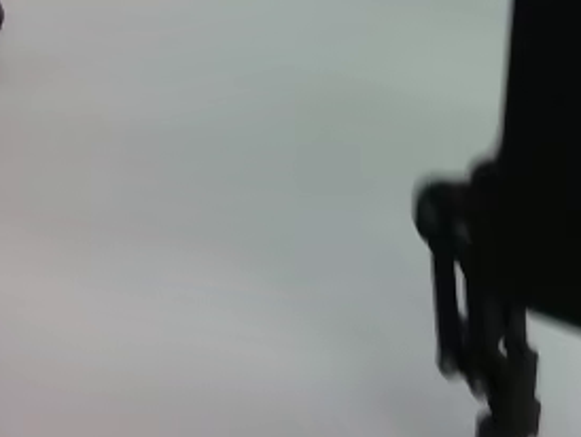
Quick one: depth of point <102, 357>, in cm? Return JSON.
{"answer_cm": 40.5}
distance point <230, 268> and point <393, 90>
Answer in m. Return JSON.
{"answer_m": 0.143}
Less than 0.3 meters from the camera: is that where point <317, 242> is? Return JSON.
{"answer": false}
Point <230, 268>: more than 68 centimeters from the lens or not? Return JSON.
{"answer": false}
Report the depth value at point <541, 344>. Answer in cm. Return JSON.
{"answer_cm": 40.5}
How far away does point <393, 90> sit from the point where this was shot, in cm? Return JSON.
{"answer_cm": 54.9}
